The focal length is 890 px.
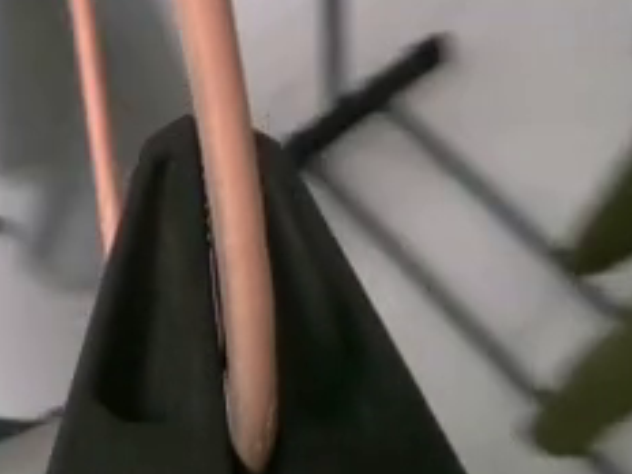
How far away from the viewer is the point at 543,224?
1214 millimetres

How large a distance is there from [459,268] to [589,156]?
0.771 feet

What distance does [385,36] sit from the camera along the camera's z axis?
1338 millimetres

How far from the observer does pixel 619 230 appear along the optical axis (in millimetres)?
721

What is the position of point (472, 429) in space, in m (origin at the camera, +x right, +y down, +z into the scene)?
(0.172, 0.222, 1.112)

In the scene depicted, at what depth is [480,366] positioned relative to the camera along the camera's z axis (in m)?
1.142

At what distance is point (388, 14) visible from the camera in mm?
1353

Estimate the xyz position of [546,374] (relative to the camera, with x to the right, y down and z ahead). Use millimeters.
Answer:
(260, 160, 1135)

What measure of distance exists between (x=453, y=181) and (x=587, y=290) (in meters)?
0.211

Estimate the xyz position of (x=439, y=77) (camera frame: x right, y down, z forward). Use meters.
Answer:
(0.166, -0.228, 1.307)

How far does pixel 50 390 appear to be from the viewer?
3.716ft

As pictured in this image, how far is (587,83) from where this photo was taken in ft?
4.253

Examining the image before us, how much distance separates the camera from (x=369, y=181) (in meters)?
1.244

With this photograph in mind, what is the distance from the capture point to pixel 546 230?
1210 millimetres
